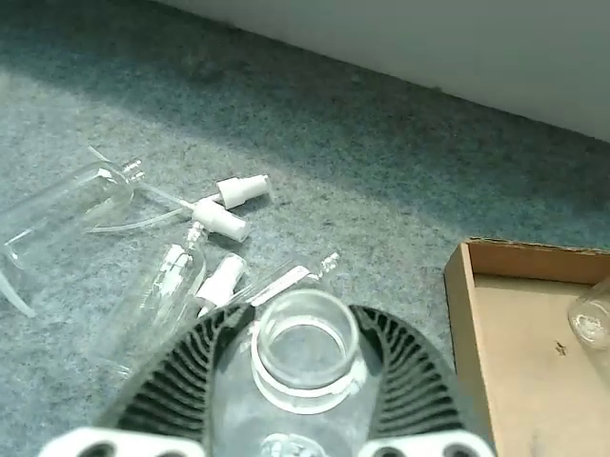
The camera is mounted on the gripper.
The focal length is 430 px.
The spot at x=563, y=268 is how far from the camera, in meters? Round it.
Around 0.33m.
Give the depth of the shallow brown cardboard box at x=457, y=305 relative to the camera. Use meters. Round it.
It's roughly 0.31m from the lens.
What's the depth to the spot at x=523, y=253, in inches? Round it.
It's 13in away.
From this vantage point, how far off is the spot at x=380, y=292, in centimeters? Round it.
Depth: 33cm.
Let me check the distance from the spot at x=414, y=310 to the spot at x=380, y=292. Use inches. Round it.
1in
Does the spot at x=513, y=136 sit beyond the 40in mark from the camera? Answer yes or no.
No
